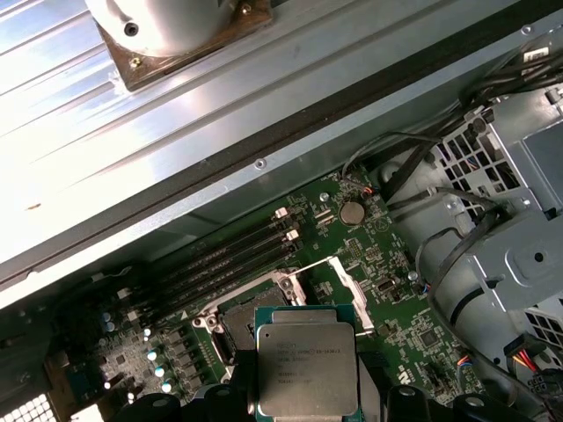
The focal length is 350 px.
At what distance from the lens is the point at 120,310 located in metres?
0.301

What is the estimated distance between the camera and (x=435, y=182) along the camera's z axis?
318 mm

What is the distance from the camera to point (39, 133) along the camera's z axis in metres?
0.324

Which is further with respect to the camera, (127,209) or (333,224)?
(333,224)

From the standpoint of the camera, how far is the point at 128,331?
299 mm

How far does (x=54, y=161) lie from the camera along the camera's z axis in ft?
1.054

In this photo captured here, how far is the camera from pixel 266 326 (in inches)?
5.84

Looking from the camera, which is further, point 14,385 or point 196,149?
point 196,149

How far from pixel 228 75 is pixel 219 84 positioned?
12mm

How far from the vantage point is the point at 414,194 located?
1.044ft

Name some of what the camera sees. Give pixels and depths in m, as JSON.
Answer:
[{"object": "coin battery", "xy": [352, 211], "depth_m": 0.297}]

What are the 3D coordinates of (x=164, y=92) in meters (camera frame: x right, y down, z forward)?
(-0.109, -0.115, 0.322)

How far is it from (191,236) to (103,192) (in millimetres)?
99

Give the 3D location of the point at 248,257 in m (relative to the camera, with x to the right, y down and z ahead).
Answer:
(-0.029, 0.036, 0.300)

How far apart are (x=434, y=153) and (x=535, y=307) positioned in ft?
0.492

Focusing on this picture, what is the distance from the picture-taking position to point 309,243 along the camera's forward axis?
0.989 ft

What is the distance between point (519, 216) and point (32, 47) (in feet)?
1.444

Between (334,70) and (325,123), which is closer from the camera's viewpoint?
(325,123)
